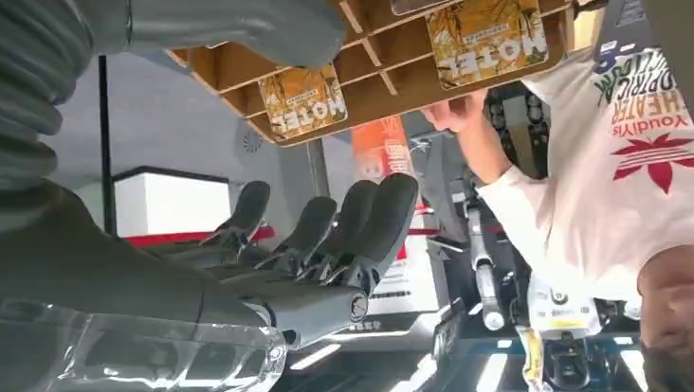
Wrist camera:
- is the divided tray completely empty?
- no, some sections have cards in them
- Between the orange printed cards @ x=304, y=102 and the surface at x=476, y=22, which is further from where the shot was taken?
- the orange printed cards @ x=304, y=102
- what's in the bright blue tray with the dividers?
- the tray's brown, not blue, and it has printed cards in it
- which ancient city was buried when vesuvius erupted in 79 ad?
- pompeii
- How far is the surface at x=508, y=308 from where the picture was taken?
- about 2076 mm
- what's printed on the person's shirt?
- a red leafy shape with red and green writing
